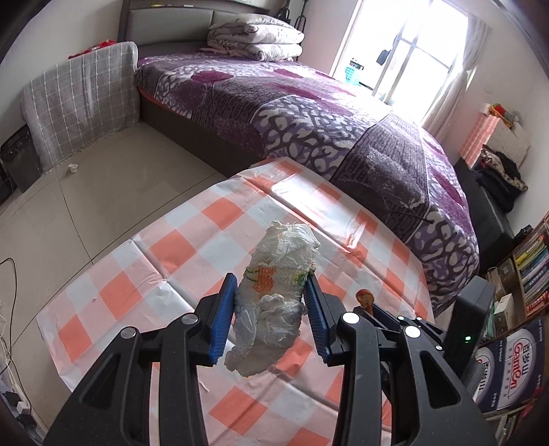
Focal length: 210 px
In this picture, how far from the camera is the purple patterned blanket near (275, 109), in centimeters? I'd estimate 55.1 cm.
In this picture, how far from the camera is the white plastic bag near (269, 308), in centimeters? I'd estimate 10.0 cm.
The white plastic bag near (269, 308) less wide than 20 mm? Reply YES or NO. NO
